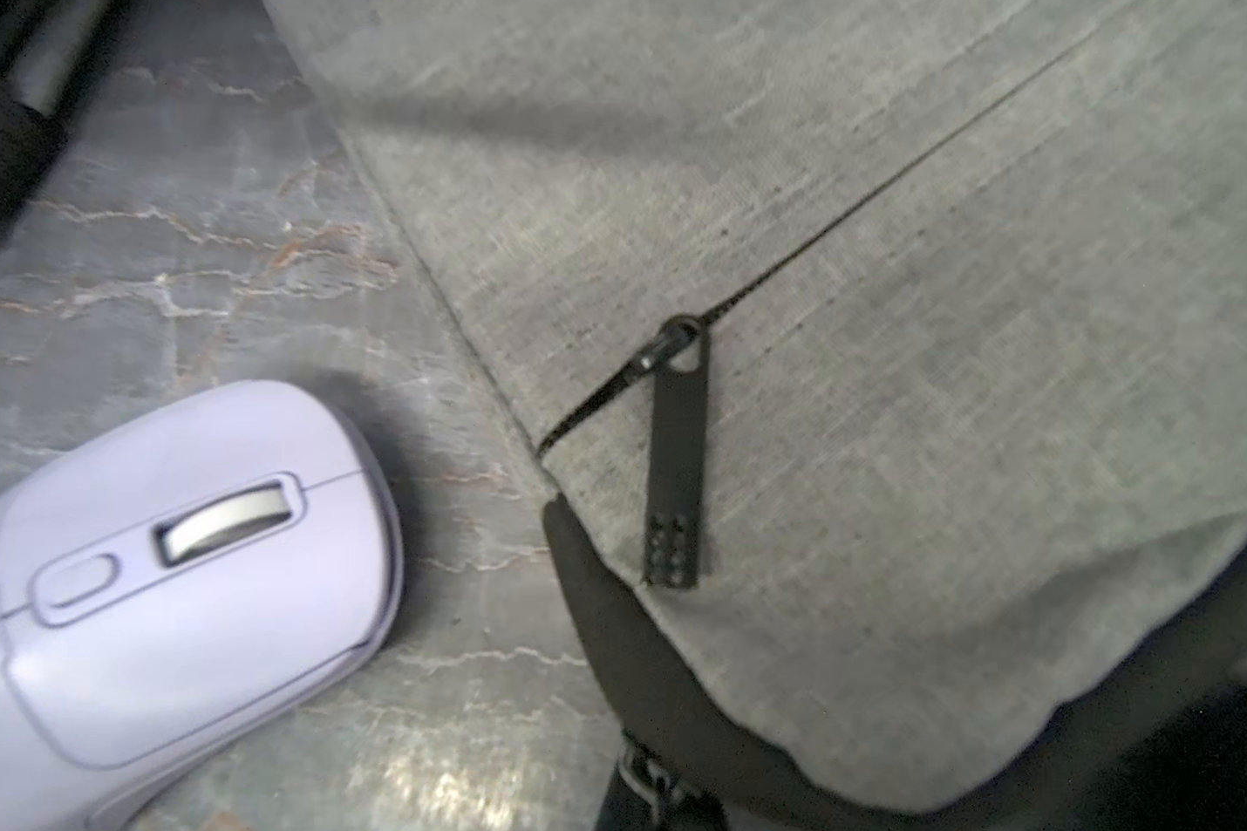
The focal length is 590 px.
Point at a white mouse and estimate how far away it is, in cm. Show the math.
Location: (173, 583)
Endpoints: (9, 491), (196, 763)
Apparent size = √((196 - 9)² + (763 - 491)²) = 330 px
True size ≈ 5.3 cm
Distance from the camera = focal length × true size / apparent size = 590 × 5.3 / 330 = 9.5 cm
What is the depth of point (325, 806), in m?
0.11
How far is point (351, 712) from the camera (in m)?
0.12
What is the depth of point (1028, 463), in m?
0.09
